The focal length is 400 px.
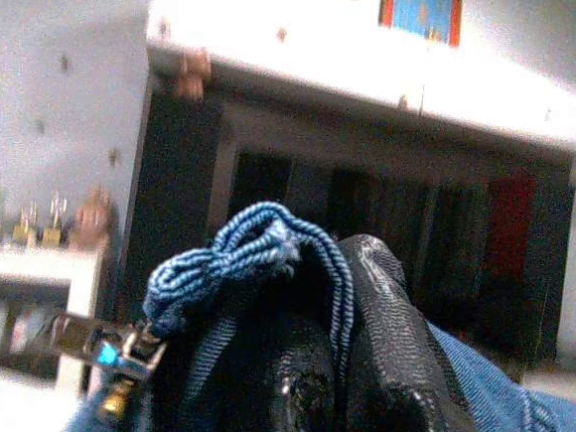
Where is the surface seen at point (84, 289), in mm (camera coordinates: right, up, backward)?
(-530, -192, -1046)

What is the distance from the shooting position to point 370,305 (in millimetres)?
65

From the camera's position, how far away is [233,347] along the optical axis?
0.224 ft

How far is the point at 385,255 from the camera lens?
81 millimetres

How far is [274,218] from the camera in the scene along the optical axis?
0.228 ft

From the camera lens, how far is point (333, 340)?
66 millimetres

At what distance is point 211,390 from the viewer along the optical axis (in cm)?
7.1

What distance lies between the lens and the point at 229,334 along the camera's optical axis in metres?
0.069

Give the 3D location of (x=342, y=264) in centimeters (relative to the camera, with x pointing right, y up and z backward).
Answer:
(0.9, -0.8, -6.8)

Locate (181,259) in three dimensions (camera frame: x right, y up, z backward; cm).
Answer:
(-1.8, -0.7, -6.8)

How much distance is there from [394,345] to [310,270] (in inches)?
0.72

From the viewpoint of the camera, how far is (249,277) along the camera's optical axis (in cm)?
6.7

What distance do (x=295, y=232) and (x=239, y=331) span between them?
0.063ft

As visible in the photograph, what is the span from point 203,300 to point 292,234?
2.0cm

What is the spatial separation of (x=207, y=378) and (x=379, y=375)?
32mm

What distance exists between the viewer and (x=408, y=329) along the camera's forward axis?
0.061m

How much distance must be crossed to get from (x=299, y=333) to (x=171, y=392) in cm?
3.7

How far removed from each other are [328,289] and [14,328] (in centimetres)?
124.2
